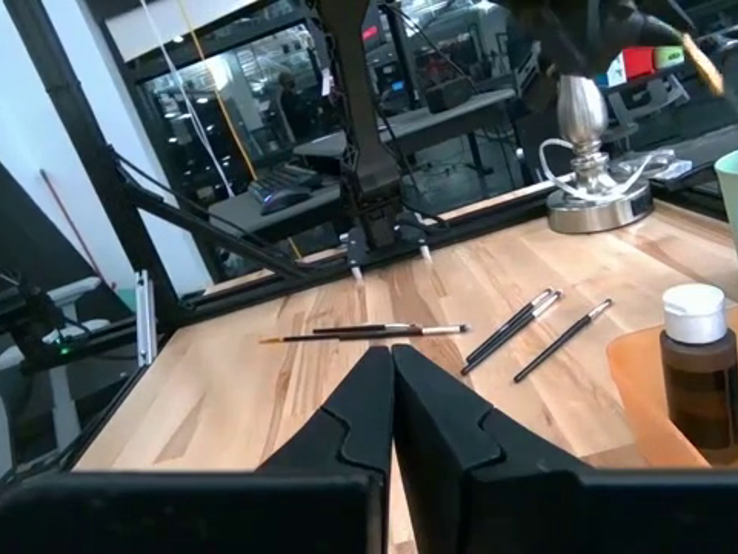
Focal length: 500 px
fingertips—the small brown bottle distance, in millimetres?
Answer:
About 217 millimetres
